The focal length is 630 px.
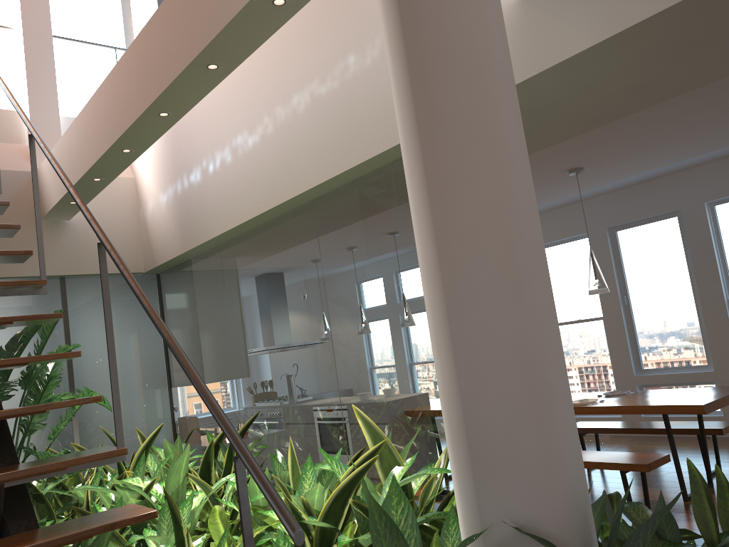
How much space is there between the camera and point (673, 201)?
6.59 metres

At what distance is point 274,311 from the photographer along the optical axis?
13.2 ft

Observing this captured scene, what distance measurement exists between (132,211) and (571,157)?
3.55 m

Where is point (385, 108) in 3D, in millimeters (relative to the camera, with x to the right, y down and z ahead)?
(97, -762, 2919)

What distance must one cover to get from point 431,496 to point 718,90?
278 cm

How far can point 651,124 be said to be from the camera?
4049 mm

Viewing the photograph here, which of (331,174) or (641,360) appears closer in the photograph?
(331,174)

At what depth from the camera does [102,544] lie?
201 centimetres

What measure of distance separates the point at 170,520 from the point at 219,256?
2.33 metres

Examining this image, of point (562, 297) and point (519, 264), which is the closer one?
point (519, 264)

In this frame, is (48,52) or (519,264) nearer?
(519,264)

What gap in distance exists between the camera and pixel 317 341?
3655mm

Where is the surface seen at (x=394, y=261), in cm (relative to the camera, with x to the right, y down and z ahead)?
(15, -6, 312)

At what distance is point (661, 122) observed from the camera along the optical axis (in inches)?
159

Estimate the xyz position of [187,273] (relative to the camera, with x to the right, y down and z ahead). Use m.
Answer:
(-1.40, 0.00, 4.99)

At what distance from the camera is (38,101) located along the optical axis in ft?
16.6

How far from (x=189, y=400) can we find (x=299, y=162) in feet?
8.18

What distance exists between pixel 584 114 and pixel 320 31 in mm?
1412

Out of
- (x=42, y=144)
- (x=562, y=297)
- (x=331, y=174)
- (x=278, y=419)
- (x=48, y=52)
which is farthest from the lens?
(x=562, y=297)

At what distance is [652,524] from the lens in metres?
1.33

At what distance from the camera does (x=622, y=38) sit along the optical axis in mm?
2095

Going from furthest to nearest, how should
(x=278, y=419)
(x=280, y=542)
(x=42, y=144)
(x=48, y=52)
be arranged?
(x=48, y=52) > (x=278, y=419) > (x=42, y=144) > (x=280, y=542)

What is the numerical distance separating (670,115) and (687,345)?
3.54 m
